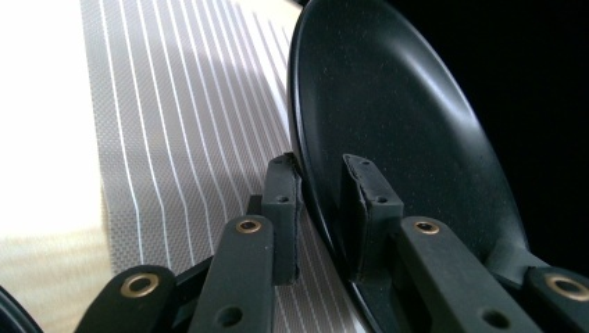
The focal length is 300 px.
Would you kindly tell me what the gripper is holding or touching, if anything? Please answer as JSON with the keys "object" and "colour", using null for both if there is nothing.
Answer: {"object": "plate or shallow round dish", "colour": "black"}
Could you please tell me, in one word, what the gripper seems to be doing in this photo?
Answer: Grasping
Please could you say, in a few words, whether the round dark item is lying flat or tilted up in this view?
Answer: Tilted up on edge
closer to camera: the mat at pixel (181,131) or the point at (182,242)?
Answer: point at (182,242)
Roughly how far is the mat at pixel (181,131) from the point at (124,319) in the actual scene? (Unit: centimeters)
Answer: 16.2
Give me the depth of the point at (124,319). (Unit: centimeters)
Answer: 4.9
